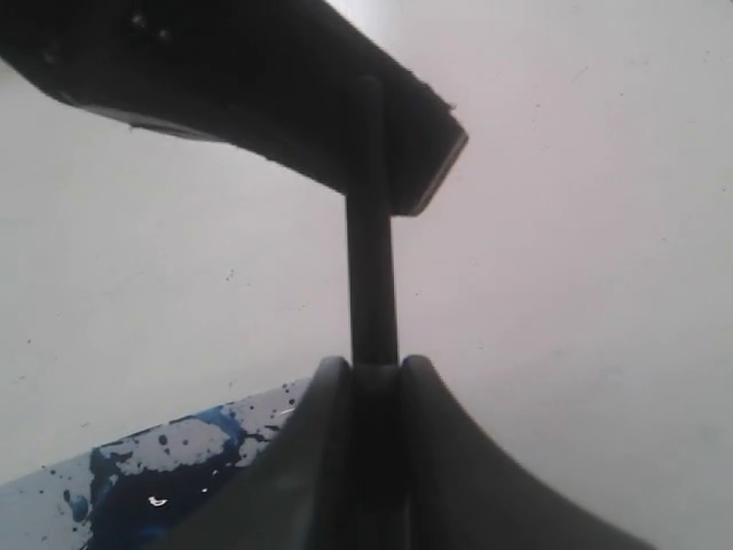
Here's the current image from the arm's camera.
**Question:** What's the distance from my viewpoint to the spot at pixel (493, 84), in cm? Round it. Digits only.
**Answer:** 46

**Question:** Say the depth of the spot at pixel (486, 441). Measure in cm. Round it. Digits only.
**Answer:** 8

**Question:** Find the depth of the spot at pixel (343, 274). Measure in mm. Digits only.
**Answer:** 363

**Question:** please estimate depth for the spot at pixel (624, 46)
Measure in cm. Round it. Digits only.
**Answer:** 46

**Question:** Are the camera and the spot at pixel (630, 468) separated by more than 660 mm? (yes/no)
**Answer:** no

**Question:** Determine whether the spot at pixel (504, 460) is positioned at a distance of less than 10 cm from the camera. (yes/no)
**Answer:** yes

